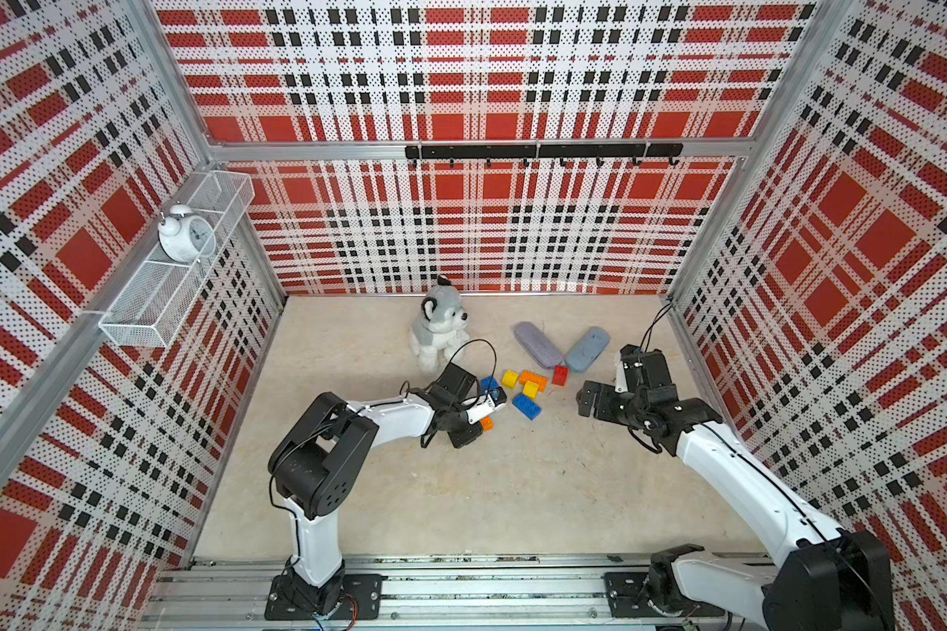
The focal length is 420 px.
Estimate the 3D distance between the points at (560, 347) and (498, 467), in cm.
37.1
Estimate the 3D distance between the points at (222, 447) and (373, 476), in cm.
38.7
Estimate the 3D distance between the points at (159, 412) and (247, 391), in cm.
30.5
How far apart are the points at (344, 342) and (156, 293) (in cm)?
46.0
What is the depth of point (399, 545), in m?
0.805
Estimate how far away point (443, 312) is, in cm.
94.1
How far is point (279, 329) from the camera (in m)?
1.177
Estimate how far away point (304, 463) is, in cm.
50.6
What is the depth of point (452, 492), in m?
0.871
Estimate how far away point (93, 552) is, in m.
0.636
